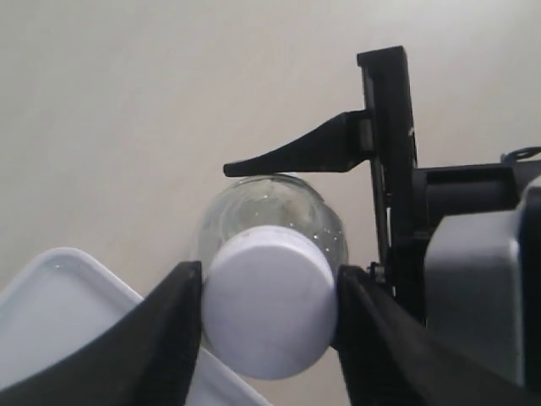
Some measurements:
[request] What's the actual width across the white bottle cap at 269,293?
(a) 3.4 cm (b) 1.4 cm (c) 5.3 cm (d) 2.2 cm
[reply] (a) 3.4 cm
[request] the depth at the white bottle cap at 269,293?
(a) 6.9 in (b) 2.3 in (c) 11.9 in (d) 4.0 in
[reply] (d) 4.0 in
